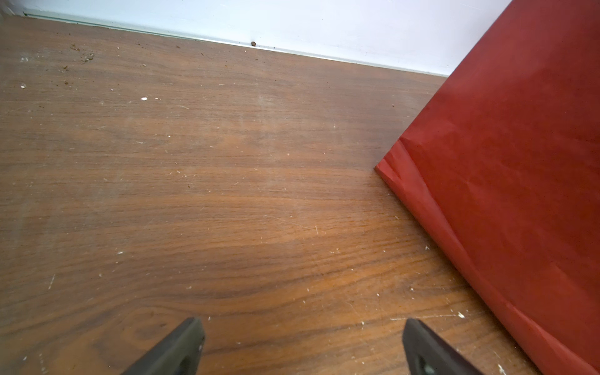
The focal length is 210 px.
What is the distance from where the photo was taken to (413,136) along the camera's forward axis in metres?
0.21

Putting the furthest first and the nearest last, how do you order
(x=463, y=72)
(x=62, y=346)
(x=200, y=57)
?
1. (x=200, y=57)
2. (x=463, y=72)
3. (x=62, y=346)

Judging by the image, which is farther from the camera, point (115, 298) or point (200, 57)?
point (200, 57)

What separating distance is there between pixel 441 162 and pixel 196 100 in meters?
0.28

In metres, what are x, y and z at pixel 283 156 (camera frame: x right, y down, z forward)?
(-0.018, -0.042, 0.244)

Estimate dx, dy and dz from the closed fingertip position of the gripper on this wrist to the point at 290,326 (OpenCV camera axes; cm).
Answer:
(-0.7, 4.4, 6.7)

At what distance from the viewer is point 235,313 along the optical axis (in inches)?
6.22

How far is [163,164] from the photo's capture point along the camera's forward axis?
0.20 m

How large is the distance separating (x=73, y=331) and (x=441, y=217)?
298mm

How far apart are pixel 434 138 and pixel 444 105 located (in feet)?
0.09

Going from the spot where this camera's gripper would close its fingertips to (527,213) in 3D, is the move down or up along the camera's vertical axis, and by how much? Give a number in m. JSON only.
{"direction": "up", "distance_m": 0.039}

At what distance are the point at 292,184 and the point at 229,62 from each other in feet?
0.71

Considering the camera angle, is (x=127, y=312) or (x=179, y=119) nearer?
(x=127, y=312)

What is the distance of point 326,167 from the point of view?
0.25 meters

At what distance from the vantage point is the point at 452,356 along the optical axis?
67mm

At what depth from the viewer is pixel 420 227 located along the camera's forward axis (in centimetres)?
23.7

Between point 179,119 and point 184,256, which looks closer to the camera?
point 184,256

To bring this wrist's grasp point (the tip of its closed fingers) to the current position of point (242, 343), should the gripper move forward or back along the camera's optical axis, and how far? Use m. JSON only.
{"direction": "forward", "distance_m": 0.055}

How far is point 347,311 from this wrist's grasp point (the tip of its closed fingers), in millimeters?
99

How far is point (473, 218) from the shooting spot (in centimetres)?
17.9

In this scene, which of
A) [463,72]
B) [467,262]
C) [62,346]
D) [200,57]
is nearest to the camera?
[62,346]

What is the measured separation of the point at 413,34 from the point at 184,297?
1.866 feet

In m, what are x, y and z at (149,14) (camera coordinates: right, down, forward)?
(-0.220, -0.247, 0.307)

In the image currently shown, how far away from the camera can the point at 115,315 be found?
0.14m

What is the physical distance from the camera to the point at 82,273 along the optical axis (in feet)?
0.49

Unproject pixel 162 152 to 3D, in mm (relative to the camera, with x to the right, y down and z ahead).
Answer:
(-138, -41, 212)

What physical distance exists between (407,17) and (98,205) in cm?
55.2
